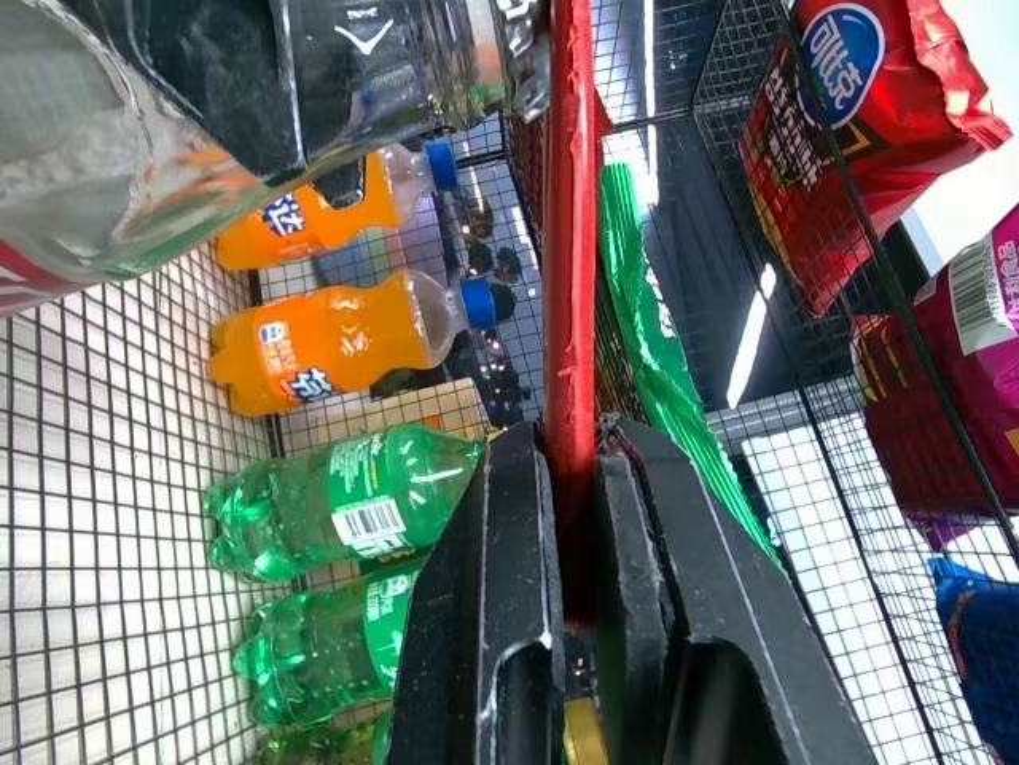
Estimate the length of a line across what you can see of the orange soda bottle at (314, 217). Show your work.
True span ≈ 15.8 cm
Endpoints: (216, 257), (454, 162)
Apparent span = sqrt((454 - 216)^2 + (257 - 162)^2) = 256 px
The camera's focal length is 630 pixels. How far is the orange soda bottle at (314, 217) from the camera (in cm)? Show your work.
Depth = focal length * true span / apparent span = 630 * 15.8 / 256 = 38.9 cm
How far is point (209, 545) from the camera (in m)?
0.303
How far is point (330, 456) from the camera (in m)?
0.302
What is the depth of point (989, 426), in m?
0.238
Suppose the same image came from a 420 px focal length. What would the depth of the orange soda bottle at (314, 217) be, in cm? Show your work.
Depth = focal length * true span / apparent span = 420 * 15.8 / 256 = 25.9 cm
